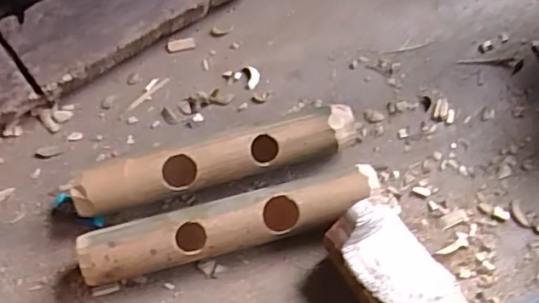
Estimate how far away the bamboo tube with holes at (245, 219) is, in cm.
53.0
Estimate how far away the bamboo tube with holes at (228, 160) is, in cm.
54.5
